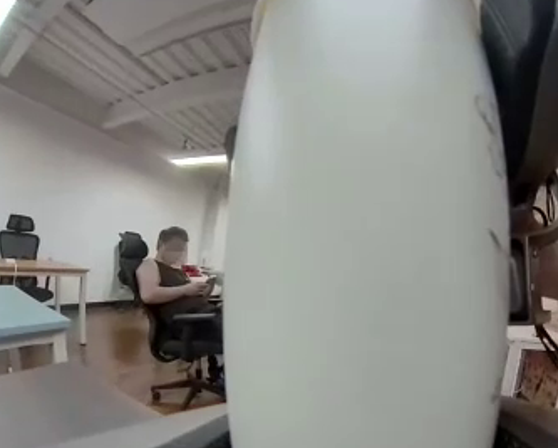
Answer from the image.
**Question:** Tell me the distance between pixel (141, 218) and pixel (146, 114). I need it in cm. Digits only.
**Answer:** 183.3

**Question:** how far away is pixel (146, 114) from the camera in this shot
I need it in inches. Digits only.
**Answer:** 122.5

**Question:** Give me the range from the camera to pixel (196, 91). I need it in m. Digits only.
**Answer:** 2.681

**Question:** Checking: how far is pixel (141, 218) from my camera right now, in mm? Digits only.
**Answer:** 4309

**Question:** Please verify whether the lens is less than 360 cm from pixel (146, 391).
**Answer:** Yes

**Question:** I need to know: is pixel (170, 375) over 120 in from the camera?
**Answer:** No

